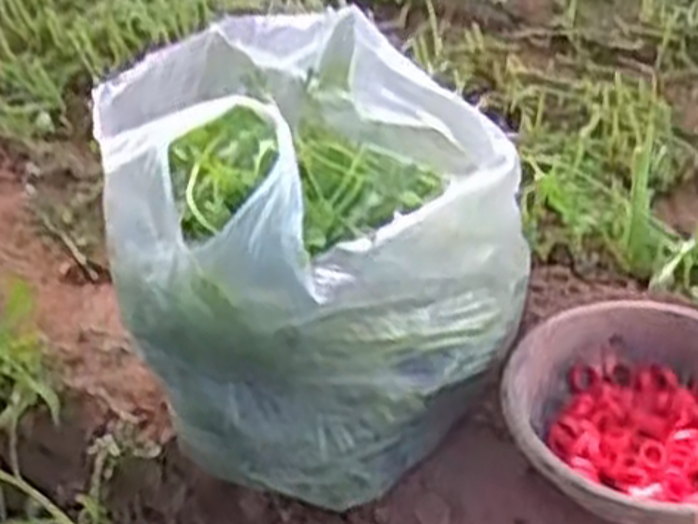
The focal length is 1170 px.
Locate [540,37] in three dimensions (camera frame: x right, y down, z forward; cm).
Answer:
(23.8, -27.9, 144.7)

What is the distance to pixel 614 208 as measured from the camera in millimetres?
1097

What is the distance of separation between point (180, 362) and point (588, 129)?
0.618 m

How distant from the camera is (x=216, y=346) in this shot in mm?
709

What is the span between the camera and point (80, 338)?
94.3 cm

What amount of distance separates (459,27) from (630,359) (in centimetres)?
65.9

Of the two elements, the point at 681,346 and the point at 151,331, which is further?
the point at 681,346

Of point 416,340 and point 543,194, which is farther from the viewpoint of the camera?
point 543,194

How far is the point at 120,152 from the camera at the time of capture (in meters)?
0.738

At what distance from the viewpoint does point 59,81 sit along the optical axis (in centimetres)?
135.9

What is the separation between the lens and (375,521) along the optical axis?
805 mm

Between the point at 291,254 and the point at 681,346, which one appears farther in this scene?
the point at 681,346

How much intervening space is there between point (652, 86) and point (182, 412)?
2.503 ft

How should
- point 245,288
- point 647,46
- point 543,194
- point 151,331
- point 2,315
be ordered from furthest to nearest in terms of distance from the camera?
point 647,46 → point 543,194 → point 2,315 → point 151,331 → point 245,288

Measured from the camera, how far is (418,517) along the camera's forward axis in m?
0.791

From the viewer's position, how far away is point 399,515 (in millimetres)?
798

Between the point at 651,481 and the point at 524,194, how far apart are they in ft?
1.366

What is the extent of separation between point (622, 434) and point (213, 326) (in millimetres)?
306

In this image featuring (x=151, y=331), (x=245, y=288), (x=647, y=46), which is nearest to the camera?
(x=245, y=288)

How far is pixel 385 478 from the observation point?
0.800 metres

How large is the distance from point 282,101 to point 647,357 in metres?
0.337

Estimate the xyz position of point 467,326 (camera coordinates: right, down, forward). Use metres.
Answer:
(0.079, 0.043, 0.776)

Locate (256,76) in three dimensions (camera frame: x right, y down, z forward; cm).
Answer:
(-7.0, -13.9, 88.4)
